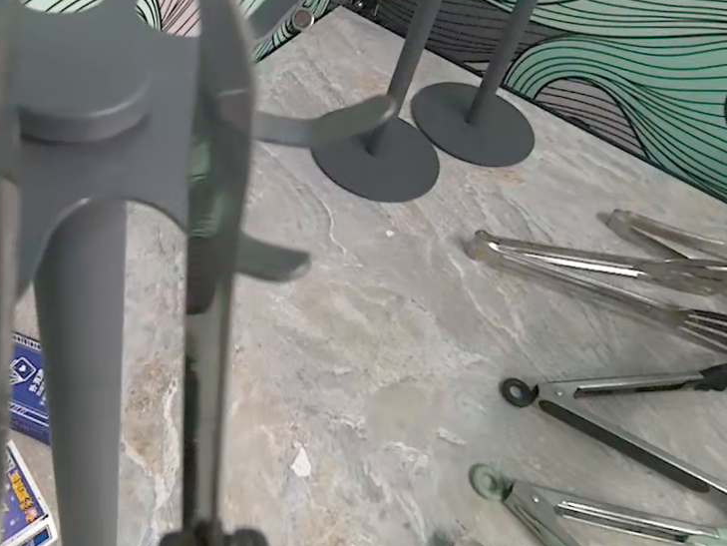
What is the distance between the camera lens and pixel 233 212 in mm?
59

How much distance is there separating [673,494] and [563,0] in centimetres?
54.6

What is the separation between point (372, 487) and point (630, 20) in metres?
0.625

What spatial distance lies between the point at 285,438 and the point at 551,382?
22.7cm

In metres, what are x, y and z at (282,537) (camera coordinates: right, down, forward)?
(-0.062, 0.168, 0.490)

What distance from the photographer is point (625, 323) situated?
0.699m

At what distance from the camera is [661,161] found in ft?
3.088

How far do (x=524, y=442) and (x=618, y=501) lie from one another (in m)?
0.071

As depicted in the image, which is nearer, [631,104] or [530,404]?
[530,404]

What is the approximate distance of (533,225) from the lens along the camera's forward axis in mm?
749

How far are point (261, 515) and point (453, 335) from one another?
23.2 centimetres

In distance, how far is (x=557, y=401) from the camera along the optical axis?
24.04 inches

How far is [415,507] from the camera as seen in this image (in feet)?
1.747

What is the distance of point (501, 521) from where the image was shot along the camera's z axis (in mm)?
549

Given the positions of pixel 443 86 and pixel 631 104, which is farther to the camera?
pixel 631 104

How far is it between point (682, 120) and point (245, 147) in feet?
3.086

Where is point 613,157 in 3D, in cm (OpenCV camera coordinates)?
(27.4, -13.1, 85.0)

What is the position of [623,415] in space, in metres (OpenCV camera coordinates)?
(0.199, 0.102, 0.634)

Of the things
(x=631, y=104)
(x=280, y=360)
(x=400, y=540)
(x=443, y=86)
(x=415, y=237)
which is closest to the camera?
(x=400, y=540)

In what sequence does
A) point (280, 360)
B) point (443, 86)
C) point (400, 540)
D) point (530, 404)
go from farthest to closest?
1. point (443, 86)
2. point (530, 404)
3. point (280, 360)
4. point (400, 540)

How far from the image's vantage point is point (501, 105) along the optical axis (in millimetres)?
860

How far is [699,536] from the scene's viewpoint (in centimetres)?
57.2

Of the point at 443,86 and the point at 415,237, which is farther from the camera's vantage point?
the point at 443,86
